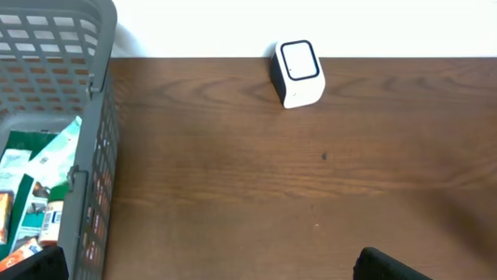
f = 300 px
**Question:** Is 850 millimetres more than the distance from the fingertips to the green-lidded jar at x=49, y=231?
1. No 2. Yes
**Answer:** 2.

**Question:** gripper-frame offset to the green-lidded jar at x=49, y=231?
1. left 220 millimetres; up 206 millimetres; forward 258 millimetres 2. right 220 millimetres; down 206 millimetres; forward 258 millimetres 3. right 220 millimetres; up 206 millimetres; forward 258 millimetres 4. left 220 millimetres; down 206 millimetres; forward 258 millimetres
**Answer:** 4.

